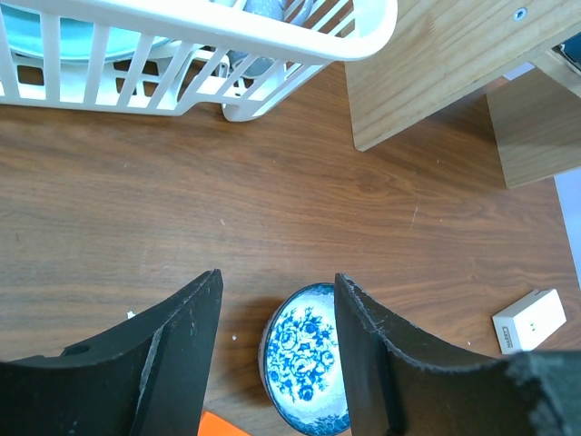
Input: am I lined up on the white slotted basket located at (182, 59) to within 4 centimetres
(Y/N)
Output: N.
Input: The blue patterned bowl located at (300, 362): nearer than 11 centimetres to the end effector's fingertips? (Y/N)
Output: N.
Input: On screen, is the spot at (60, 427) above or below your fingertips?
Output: Below.
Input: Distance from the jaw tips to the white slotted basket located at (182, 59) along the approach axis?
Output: Approximately 13.8 centimetres.
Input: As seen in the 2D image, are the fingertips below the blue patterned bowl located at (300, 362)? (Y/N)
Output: N.
